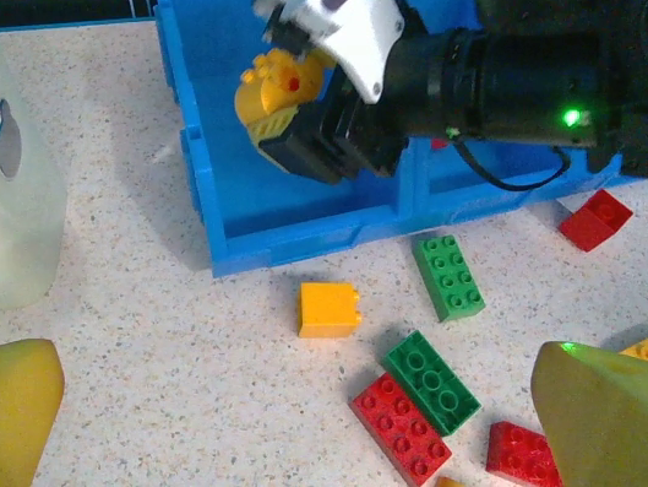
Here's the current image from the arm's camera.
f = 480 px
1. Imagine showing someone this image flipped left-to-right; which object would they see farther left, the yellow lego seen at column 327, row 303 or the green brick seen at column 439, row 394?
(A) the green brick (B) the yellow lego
A
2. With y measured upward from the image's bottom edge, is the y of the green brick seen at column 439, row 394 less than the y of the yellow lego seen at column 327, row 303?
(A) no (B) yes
B
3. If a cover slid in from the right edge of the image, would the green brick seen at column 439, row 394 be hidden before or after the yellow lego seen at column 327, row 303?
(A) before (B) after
A
